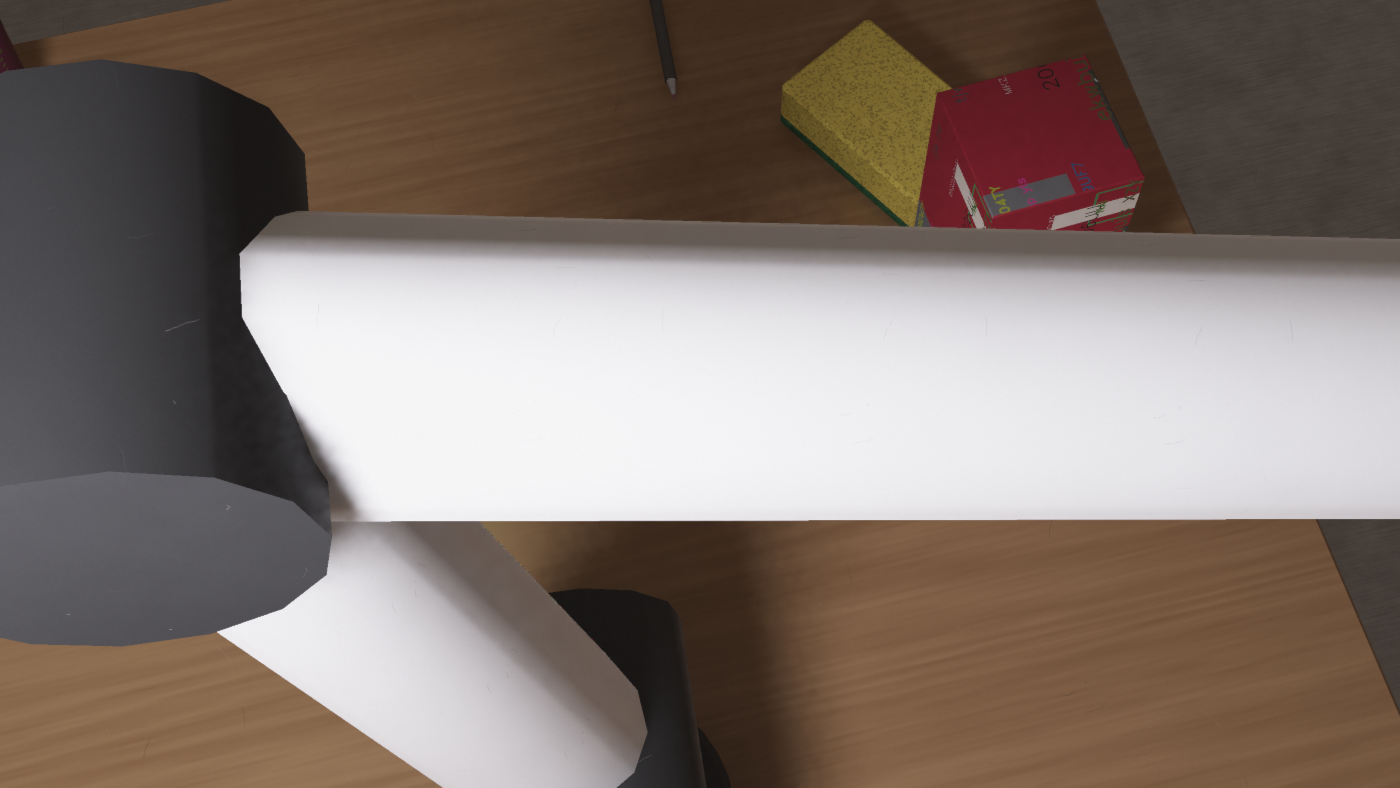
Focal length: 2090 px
Operator: the depth at the spot at column 992, row 141 (mm)? Roughly is fine.
Robot: 952
Operator: Depth to the spot at column 630, row 273, please. Use mm. Roughly is fine.
Robot: 530
Operator: Along the viewing direction, how far away is the sponge at column 868, row 116 (mm)? Roughly is fine.
Robot: 1146
Operator: What's the range from the camera to the spot at column 97, row 146 (mm)? Roughly is fine.
Robot: 505
